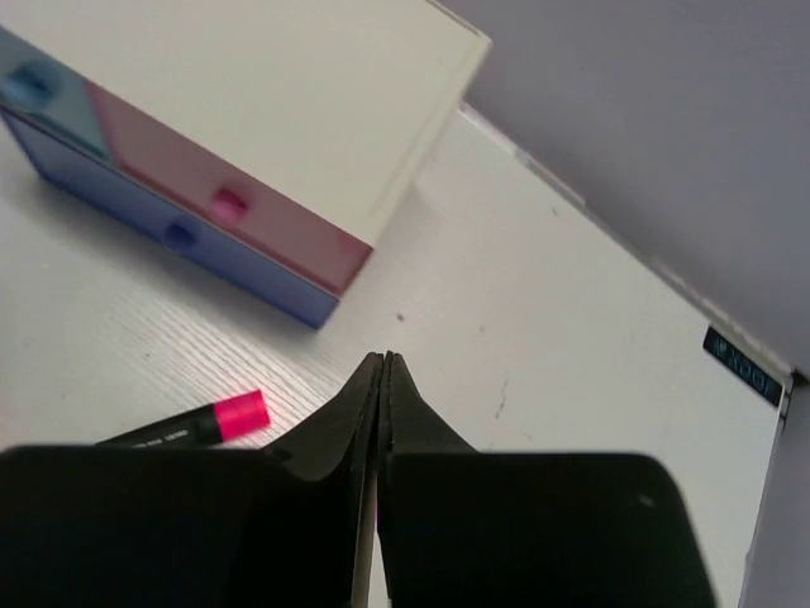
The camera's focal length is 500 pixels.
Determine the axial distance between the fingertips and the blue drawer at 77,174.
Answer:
18.7 centimeters forward.
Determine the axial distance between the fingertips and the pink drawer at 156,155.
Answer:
Approximately 13.7 centimeters.
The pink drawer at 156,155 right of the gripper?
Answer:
Nope.
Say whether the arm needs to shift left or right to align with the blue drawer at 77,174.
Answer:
Hmm, left.
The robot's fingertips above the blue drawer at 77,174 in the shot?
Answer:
Nope.
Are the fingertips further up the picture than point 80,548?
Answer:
Yep.
